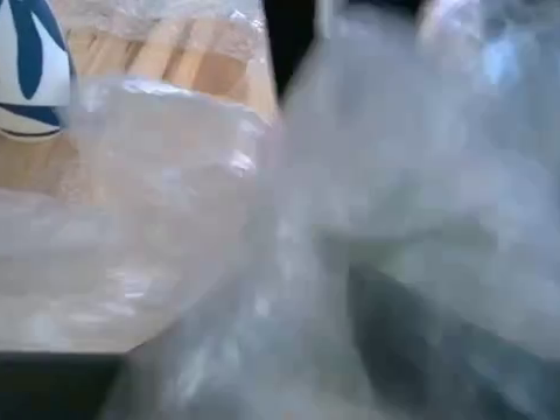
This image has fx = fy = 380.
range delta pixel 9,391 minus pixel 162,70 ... -0.258 m
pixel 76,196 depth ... 0.242 m
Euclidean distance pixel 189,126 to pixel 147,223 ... 0.080 m
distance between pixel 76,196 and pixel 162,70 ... 0.122 m
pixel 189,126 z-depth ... 0.275 m
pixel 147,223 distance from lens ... 0.241 m
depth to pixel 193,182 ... 0.258 m
